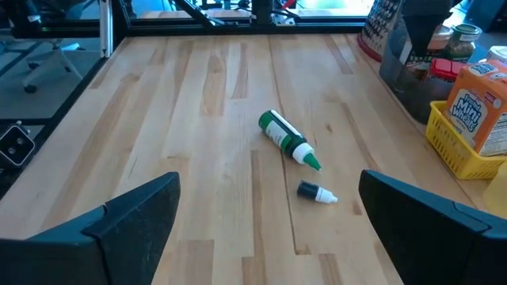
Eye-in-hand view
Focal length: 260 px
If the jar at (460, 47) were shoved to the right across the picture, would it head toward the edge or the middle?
The edge.
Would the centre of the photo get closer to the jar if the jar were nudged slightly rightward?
No.
